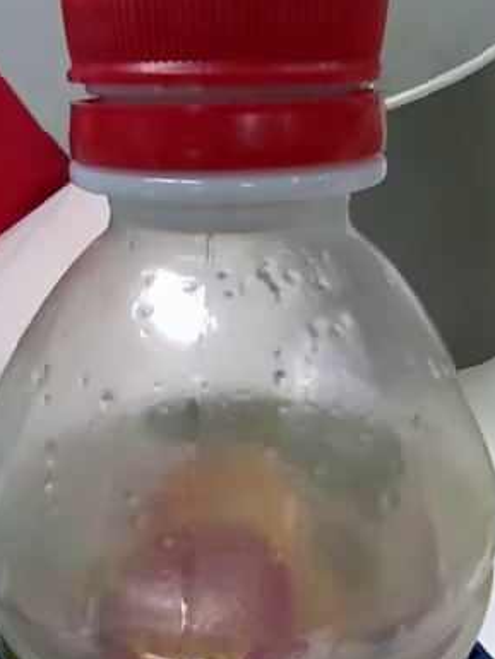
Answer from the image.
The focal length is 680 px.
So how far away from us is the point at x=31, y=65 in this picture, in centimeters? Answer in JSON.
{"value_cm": 160.2}
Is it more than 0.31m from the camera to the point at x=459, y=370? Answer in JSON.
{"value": true}
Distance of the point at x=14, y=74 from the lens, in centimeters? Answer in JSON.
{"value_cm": 159.0}
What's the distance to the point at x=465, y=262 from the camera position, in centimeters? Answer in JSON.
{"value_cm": 41.1}
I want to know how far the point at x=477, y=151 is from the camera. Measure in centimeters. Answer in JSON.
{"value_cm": 35.7}
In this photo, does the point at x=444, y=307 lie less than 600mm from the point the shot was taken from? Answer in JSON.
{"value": true}
